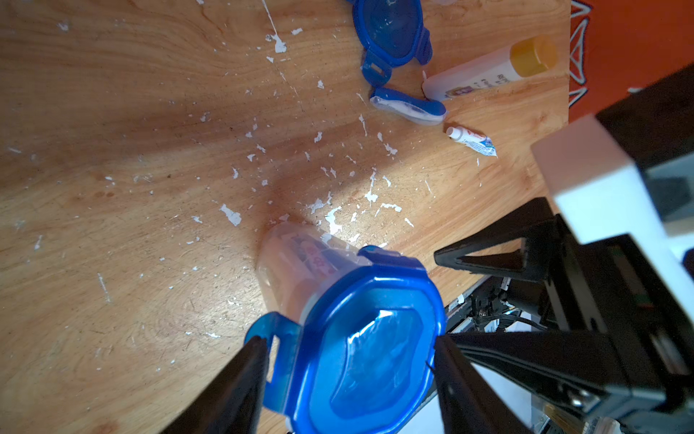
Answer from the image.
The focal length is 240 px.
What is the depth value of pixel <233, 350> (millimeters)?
221 millimeters or so.
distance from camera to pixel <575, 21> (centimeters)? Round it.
Approximately 48 centimeters.
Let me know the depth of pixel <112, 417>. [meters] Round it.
That's 0.18 meters.
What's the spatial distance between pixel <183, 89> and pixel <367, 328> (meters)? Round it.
My estimate is 0.20 meters.
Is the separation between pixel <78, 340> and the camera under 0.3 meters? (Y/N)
Y
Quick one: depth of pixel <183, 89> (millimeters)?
It's about 177 millimeters away.
